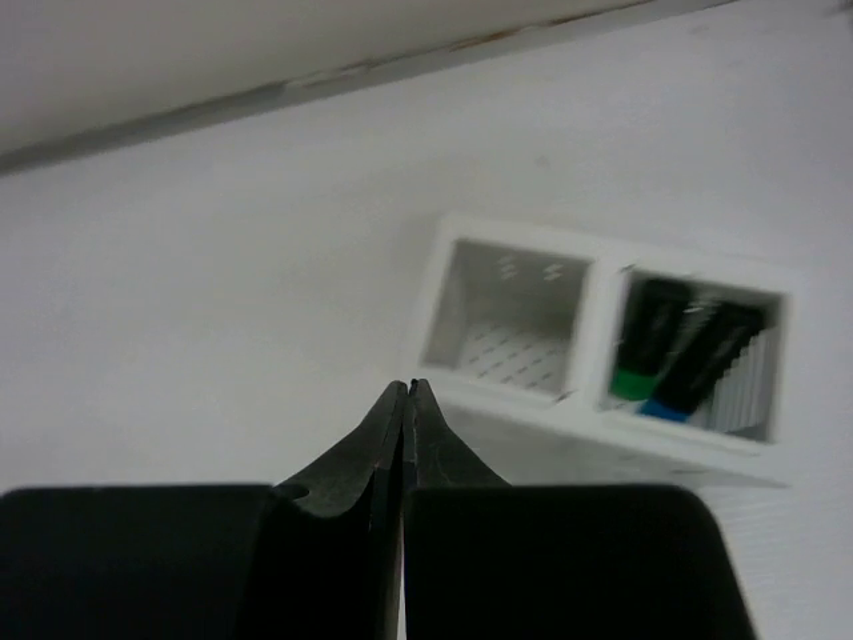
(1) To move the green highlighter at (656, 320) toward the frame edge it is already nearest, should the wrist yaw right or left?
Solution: left
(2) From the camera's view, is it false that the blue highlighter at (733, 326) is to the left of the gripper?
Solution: yes
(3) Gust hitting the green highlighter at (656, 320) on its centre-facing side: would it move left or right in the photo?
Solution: right
